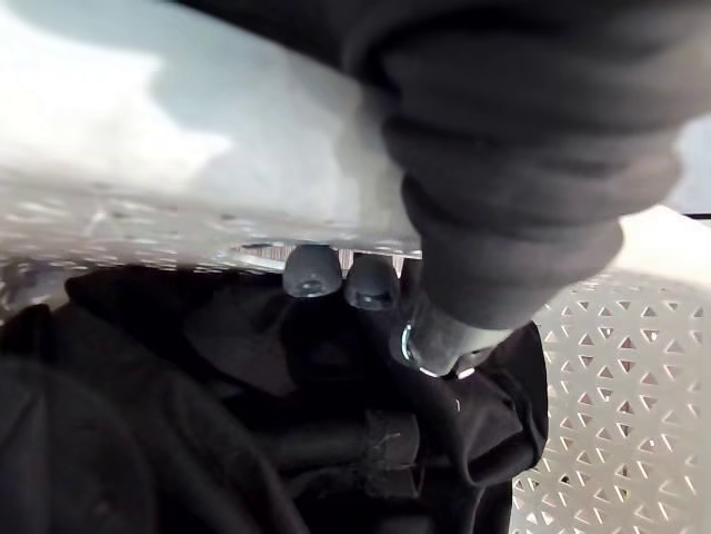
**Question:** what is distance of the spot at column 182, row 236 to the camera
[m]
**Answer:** 0.08

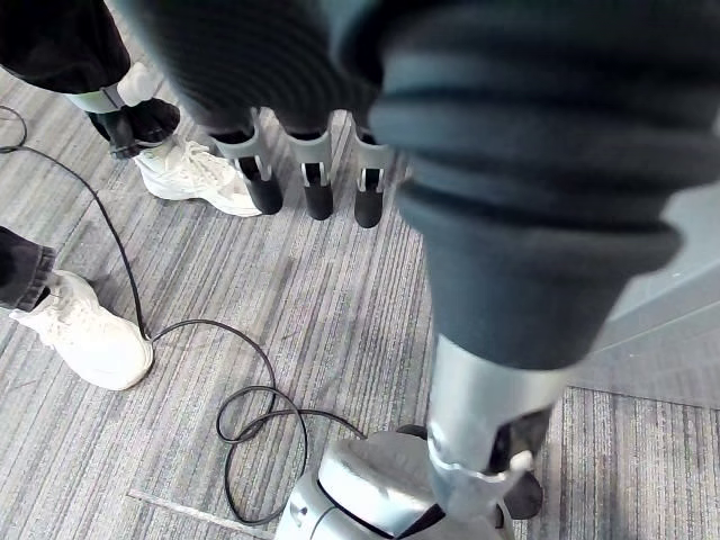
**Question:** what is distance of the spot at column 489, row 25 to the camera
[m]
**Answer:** 0.05

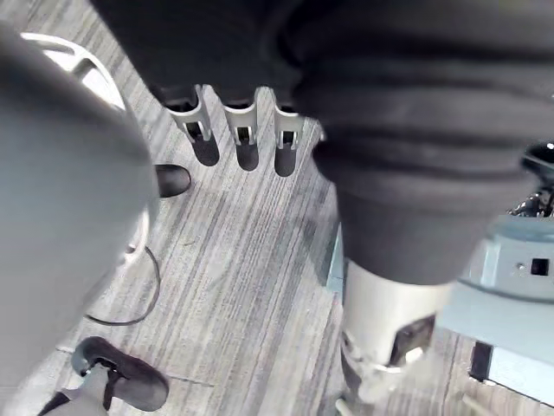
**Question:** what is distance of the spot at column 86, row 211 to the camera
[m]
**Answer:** 0.12

